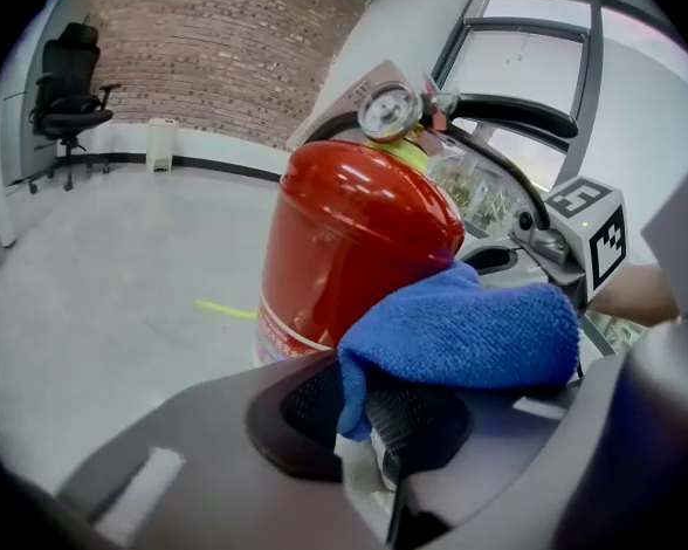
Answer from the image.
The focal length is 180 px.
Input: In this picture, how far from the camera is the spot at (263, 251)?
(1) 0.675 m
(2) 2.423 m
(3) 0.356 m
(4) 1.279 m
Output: 1
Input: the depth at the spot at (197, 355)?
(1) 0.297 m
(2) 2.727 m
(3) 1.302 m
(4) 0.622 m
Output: 1
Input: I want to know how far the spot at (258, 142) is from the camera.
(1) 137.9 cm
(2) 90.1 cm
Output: 1
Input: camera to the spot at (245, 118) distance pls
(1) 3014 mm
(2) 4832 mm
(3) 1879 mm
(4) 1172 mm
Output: 4
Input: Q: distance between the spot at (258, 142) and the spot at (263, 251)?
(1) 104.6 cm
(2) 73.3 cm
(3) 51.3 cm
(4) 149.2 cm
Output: 4
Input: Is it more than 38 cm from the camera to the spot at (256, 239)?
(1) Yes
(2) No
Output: 1
